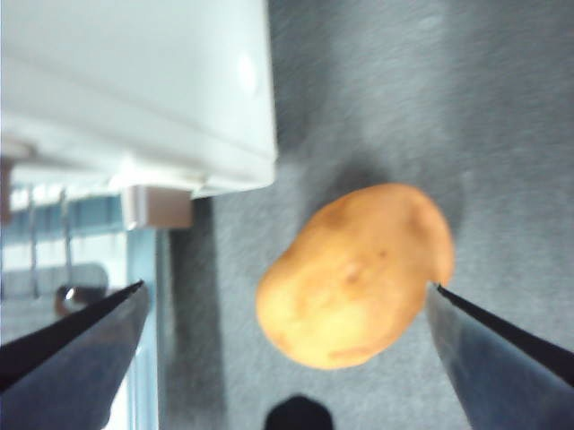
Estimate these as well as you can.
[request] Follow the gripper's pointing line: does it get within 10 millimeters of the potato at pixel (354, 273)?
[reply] No
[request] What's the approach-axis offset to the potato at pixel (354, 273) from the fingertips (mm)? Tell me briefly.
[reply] 22 millimeters from the fingertips.
